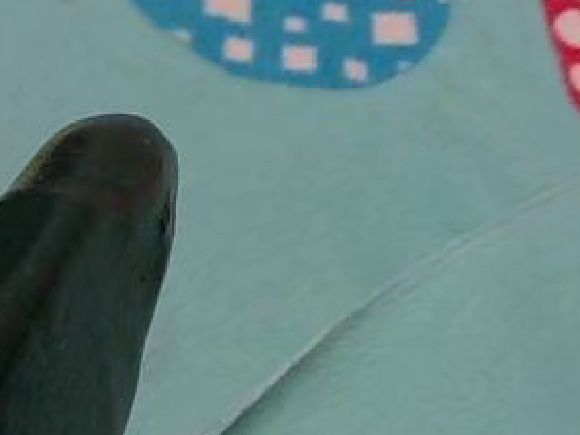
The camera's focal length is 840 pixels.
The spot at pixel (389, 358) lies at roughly 22 cm from the camera.
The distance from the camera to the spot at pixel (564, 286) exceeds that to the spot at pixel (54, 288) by 18 cm.
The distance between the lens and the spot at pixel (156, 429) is 20 cm.
